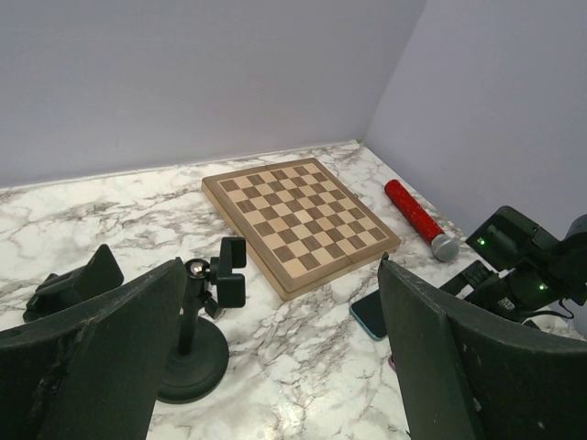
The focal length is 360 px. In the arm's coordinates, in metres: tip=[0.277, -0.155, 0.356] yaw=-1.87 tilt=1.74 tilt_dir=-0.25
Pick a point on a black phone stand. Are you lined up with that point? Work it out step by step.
Black phone stand: pixel (198, 355)
Spot straight below the gripper: below the picture
Gap right in the picture: about -0.029 m
Gap up in the picture: about 0.132 m
Picture right, in the arm's axes = (cos(yaw), sin(yaw)) = (cos(-1.87), sin(-1.87)) = (-0.295, -0.956)
Picture up, in the arm's axes = (-sin(yaw), cos(yaw)) = (0.956, -0.295)
Move = gap right * picture right + gap up * picture up = -0.029 * (-0.295, -0.956) + 0.132 * (0.956, -0.295) = (0.135, -0.011) m
New position = tip + move = (0.277, -0.155) + (0.135, -0.011) = (0.412, -0.166) m
Length of the move = sqrt(0.135^2 + (-0.011)^2) = 0.135 m
Lined up (within 0.02 m)? 0.135 >= 0.02, so no
